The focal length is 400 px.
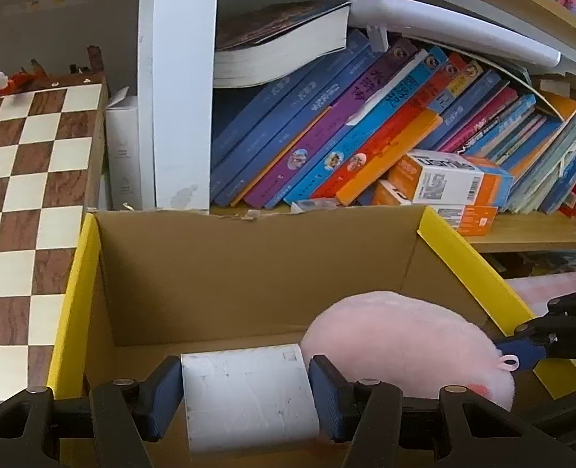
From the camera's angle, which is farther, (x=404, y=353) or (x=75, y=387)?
(x=404, y=353)

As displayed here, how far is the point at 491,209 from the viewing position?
420mm

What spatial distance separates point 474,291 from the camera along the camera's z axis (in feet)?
0.759

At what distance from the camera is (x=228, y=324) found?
0.290m

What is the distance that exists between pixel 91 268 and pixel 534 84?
0.653 m

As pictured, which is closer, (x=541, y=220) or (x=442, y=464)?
(x=442, y=464)

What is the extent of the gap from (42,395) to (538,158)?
0.603 m

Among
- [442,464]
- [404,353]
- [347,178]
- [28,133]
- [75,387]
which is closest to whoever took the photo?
[442,464]

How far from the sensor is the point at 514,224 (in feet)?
1.603

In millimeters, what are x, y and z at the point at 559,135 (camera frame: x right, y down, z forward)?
(403, -153, 474)

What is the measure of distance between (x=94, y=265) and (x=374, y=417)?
0.585 feet

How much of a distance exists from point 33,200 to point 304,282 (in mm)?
202

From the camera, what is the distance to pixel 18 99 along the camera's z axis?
0.268 metres

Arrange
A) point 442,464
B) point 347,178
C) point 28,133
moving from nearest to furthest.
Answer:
point 442,464
point 28,133
point 347,178

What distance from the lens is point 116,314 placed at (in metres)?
0.255

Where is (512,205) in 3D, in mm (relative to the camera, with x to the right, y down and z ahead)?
(323, -46, 504)

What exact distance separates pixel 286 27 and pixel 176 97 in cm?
10.9

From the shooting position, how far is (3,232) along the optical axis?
0.212m

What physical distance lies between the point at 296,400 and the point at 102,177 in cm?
25.6

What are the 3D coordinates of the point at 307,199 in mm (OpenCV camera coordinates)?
(20, -36, 414)

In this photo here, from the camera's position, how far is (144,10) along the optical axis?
0.727 ft

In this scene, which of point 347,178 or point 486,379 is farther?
point 347,178

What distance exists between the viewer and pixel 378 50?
326 millimetres
